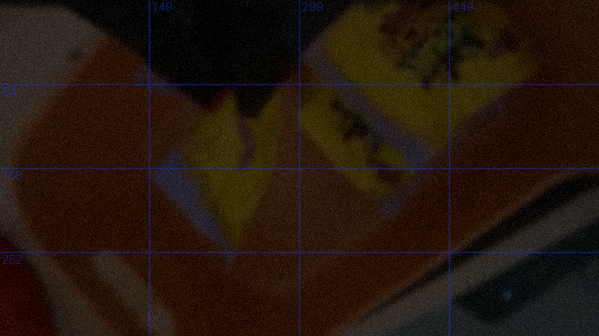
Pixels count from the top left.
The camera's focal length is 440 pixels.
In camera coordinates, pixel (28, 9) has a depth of 0.231m.
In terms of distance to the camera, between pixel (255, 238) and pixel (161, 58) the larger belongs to pixel (255, 238).
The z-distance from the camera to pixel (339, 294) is 0.201m.
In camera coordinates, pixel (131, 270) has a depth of 0.191m.
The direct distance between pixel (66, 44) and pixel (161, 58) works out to 0.195m.
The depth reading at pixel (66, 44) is 0.232m.
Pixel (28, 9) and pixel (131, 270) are 0.153m apart.
